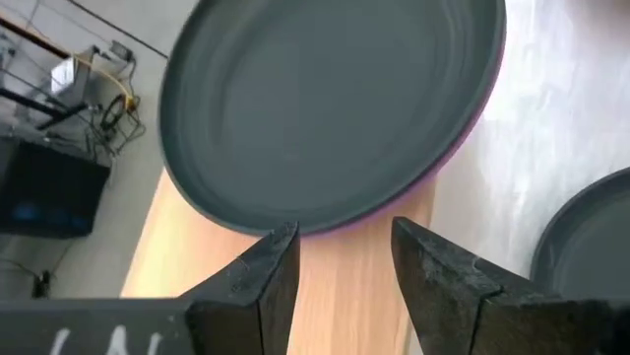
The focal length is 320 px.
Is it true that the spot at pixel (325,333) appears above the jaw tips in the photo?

No.

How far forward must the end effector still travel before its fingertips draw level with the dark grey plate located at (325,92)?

~112 mm.

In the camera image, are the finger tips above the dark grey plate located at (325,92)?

No.

